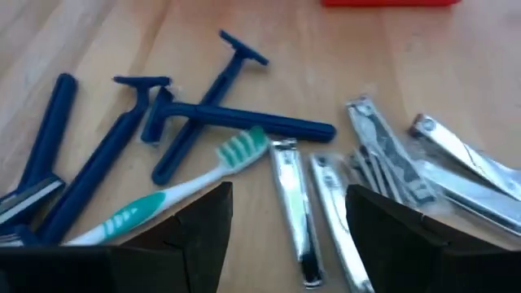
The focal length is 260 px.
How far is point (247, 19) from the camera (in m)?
0.224
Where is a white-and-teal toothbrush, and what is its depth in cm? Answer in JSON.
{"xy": [176, 189], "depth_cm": 14.1}
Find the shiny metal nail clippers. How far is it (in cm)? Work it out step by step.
Location: (297, 213)
Edges: (287, 215), (310, 210)
Apparent span = √((310 - 287)² + (215 - 210)²) = 24 px
Actual span ≈ 1.3 cm
Distance from the camera = focal length · actual span / apparent span = 260 · 1.3 / 24 = 14.1 cm
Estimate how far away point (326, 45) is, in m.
0.210
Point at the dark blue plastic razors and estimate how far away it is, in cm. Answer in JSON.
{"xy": [203, 110], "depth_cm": 15.2}
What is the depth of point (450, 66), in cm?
20.3
